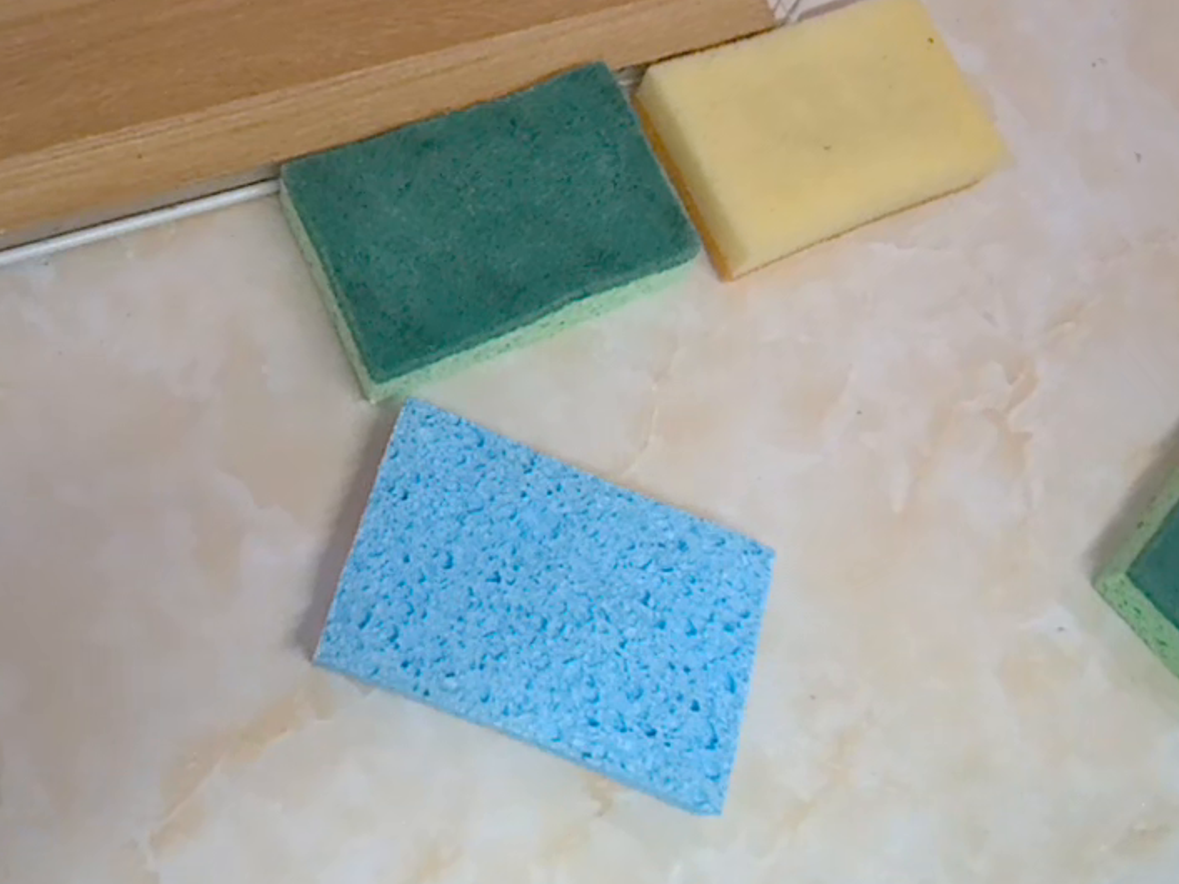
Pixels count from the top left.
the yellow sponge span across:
3 inches
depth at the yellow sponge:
15 inches
